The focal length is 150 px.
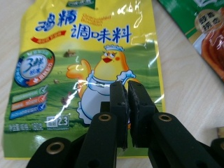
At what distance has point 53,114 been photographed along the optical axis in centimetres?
11.8

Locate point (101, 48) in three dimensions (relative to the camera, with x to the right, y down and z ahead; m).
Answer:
(-0.009, -0.033, 0.141)

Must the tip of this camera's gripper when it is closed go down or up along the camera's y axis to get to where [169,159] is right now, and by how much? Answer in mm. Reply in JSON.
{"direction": "down", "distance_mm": 19}

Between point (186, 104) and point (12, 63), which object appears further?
point (12, 63)

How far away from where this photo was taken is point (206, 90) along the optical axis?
0.135m

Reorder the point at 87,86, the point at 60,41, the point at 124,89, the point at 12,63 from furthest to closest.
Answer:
the point at 12,63 > the point at 60,41 > the point at 87,86 > the point at 124,89

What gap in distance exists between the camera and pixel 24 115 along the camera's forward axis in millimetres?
122

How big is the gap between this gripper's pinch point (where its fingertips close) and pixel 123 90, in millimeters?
22

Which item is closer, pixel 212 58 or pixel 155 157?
pixel 155 157

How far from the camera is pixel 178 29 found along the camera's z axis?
0.159 m

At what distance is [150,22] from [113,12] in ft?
0.133

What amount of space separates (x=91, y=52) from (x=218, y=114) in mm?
122

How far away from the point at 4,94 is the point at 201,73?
0.645ft

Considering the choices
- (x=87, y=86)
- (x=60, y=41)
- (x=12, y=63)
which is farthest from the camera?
(x=12, y=63)

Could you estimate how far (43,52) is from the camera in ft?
0.467

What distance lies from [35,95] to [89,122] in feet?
0.171

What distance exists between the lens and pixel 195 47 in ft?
0.489

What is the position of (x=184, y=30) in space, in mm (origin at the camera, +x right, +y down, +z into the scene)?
(74, -55, 154)

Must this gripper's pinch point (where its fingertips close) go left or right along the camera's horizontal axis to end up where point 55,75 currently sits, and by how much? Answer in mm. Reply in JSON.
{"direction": "left", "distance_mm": 57}

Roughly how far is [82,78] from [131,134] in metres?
0.064

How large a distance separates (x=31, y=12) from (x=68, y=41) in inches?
2.75

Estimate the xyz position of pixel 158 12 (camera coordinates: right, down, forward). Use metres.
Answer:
(0.052, -0.080, 0.169)

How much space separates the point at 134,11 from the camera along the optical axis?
155 millimetres

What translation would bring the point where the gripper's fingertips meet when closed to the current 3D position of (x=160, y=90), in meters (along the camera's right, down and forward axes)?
(0.030, -0.002, 0.014)

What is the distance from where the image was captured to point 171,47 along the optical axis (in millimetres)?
153

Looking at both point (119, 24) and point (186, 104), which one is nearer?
point (186, 104)

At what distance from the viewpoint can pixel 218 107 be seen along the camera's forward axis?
129mm
